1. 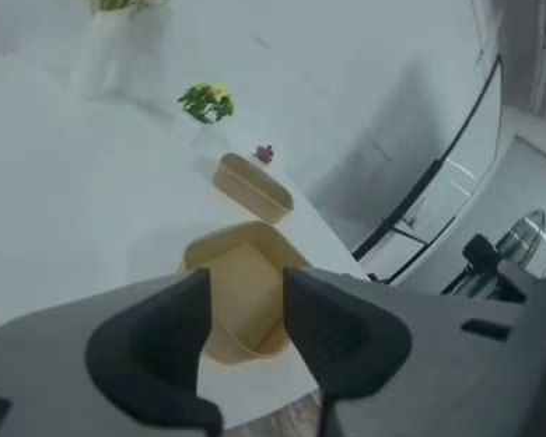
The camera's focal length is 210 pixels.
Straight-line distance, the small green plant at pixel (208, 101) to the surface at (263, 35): 26 centimetres.
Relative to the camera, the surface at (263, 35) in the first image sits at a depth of 41 centimetres.
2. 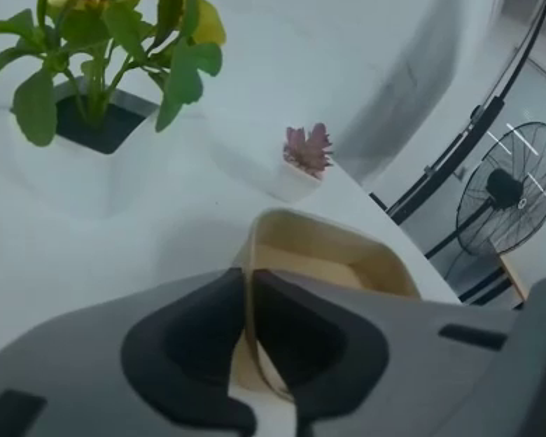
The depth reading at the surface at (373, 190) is 240 centimetres.
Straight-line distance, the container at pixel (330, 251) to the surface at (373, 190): 252 centimetres.
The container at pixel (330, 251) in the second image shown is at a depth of 19 centimetres.
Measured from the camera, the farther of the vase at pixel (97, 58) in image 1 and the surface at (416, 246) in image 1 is the surface at (416, 246) in image 1.
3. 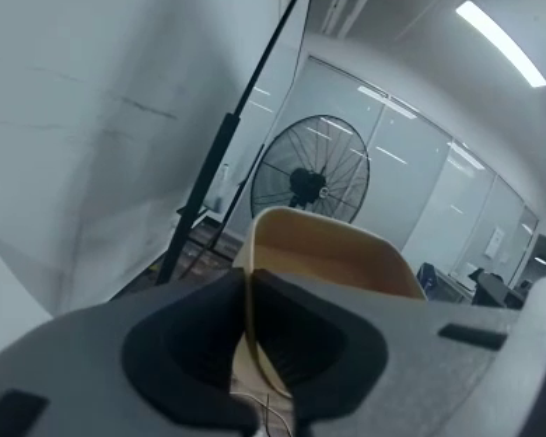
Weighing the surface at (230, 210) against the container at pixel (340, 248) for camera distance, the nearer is the container at pixel (340, 248).
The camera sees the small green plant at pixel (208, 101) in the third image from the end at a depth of 37 centimetres.
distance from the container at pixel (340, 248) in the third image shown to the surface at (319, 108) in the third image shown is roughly 241 centimetres
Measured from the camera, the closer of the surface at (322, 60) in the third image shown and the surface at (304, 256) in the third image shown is the surface at (304, 256) in the third image shown.
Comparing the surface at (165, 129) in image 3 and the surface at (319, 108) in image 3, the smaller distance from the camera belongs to the surface at (165, 129) in image 3.
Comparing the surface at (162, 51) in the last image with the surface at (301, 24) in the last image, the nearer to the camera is the surface at (162, 51) in the last image.
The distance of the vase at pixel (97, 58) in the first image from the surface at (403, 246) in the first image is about 287 centimetres.
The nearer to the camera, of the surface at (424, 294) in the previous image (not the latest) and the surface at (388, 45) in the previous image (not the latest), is the surface at (424, 294) in the previous image (not the latest).
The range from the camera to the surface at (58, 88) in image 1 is 24 centimetres.
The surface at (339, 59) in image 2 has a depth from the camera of 32 centimetres.
